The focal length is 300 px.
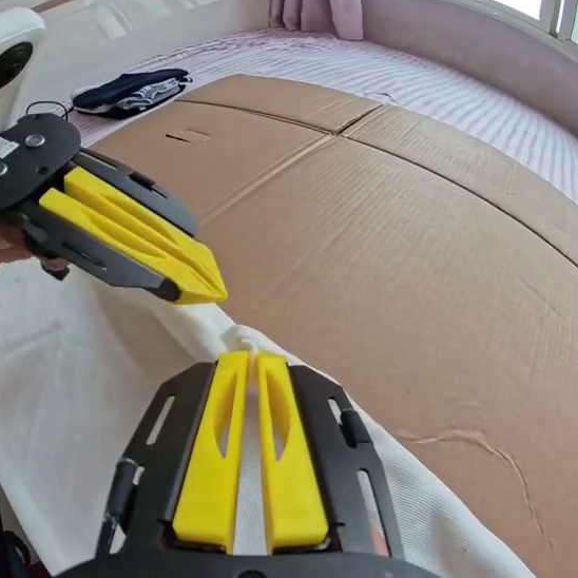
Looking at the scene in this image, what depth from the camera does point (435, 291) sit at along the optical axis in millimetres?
464

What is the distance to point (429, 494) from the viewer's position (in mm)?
245

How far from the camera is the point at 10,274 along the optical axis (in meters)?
0.47

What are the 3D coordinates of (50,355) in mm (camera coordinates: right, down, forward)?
(-383, 90, 371)

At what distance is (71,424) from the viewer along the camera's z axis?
309 mm

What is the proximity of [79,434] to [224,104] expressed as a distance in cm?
109.8

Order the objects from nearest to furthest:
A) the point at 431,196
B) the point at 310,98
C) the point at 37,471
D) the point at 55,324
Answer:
1. the point at 37,471
2. the point at 55,324
3. the point at 431,196
4. the point at 310,98

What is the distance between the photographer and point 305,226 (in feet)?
1.81

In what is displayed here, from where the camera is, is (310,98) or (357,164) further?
(310,98)

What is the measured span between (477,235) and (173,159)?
73.7 cm

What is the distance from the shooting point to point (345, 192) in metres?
0.62

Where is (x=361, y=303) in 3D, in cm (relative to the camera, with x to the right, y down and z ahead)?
(10.8, 1.9, 44.5)

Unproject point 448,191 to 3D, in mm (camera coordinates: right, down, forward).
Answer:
(376, -242, 654)

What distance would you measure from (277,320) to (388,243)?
25.6cm

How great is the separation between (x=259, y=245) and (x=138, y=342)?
0.26 metres

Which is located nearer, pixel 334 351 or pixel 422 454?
pixel 422 454

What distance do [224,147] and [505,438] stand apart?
0.86 metres

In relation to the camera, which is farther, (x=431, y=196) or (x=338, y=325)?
(x=431, y=196)

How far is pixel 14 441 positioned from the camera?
11.05 inches

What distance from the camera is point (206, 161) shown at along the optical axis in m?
0.71

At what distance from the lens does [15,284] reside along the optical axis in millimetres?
457

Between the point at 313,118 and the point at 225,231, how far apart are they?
0.58m

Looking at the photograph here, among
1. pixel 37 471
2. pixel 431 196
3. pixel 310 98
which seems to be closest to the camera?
pixel 37 471
